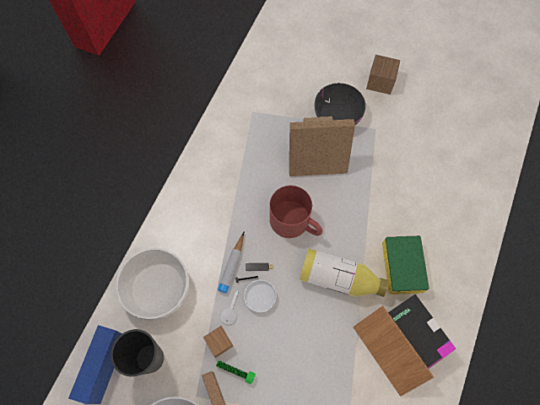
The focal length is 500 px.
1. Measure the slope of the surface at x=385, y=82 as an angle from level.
Roughly 89 degrees
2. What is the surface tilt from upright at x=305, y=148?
Roughly 17 degrees
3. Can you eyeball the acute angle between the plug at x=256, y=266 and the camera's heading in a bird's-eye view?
Roughly 88 degrees
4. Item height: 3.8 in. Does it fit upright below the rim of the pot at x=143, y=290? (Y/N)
N
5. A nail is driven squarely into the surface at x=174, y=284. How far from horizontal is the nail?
Roughly 90 degrees
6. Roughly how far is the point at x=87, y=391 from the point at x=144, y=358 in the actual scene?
Roughly 4.2 in
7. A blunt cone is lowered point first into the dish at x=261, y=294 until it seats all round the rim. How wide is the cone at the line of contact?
Roughly 2.1 in
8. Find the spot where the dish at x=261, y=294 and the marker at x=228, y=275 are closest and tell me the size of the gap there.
Roughly 1.1 in
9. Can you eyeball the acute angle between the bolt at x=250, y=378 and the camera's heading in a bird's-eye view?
Roughly 68 degrees
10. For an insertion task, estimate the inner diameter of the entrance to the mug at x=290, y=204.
Roughly 2.8 in
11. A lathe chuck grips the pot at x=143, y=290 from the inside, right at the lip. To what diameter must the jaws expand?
Roughly 4.5 in
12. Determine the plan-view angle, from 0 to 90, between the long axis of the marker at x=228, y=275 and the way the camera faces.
Roughly 18 degrees
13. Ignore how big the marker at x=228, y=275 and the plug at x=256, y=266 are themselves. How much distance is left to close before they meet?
Roughly 0.5 in
